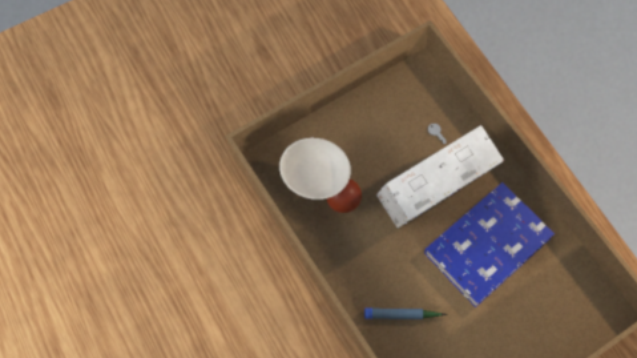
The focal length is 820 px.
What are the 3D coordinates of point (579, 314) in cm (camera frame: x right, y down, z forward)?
(40.6, 21.2, 125.0)

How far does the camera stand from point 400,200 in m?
1.226

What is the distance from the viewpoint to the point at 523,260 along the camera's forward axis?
1263 millimetres

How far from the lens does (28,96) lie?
1.448 m

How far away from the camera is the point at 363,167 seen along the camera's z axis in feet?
4.476

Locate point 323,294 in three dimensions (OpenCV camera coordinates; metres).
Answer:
(0.009, 0.180, 1.278)

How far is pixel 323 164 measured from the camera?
51.86 inches

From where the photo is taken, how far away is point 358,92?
1.419 m

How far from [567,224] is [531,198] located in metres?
0.071

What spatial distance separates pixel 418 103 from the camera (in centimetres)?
140.5

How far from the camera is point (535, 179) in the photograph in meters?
1.324

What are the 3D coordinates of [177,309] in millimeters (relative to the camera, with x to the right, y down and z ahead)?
(-217, 202, 1291)

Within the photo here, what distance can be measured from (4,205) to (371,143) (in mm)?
606

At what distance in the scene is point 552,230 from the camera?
130.5 centimetres
